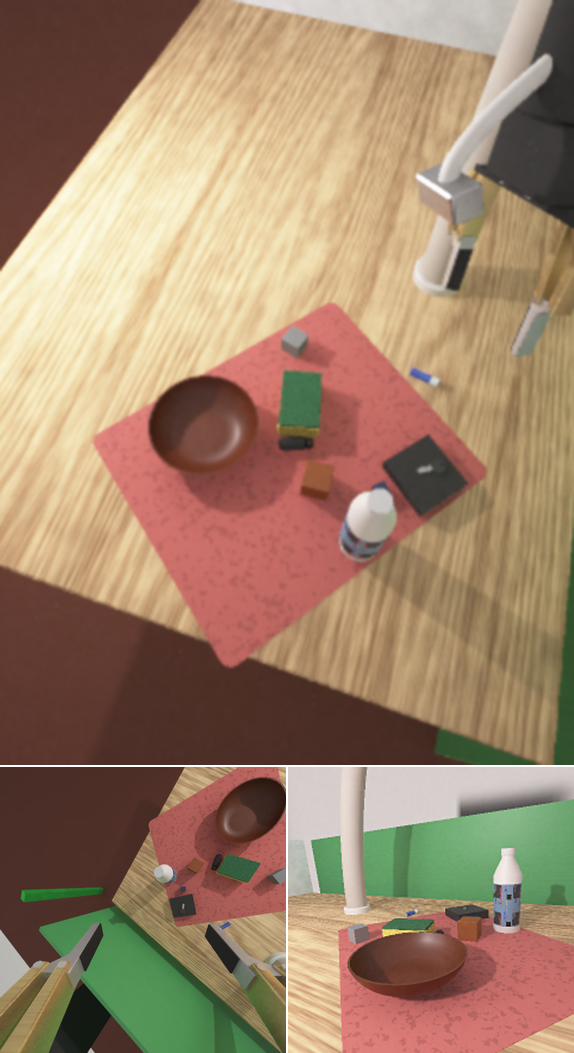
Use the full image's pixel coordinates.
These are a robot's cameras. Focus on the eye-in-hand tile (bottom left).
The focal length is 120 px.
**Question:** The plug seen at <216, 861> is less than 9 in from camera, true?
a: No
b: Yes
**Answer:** a

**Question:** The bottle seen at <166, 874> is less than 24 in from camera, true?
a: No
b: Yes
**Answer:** b

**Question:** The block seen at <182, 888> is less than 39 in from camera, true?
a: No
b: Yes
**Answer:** b

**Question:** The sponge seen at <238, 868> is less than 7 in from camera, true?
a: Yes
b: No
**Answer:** b

